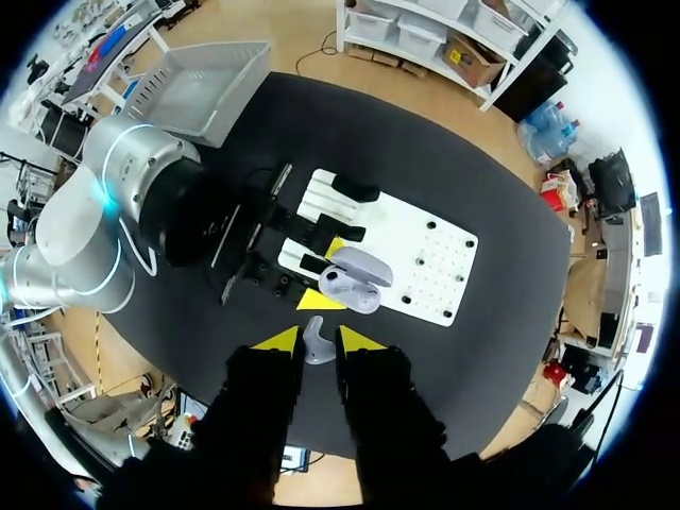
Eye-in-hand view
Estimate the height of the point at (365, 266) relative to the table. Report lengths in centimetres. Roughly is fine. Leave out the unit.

18

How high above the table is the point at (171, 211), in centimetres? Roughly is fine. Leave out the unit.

23

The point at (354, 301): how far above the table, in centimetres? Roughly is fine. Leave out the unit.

17

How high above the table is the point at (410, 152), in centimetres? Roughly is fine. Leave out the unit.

0

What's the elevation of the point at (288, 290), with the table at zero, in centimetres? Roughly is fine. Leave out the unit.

16

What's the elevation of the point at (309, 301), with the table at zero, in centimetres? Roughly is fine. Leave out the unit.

16

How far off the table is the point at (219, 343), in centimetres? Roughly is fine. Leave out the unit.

0

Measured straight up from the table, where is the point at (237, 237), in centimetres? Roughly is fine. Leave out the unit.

16

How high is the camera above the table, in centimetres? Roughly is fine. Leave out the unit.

33

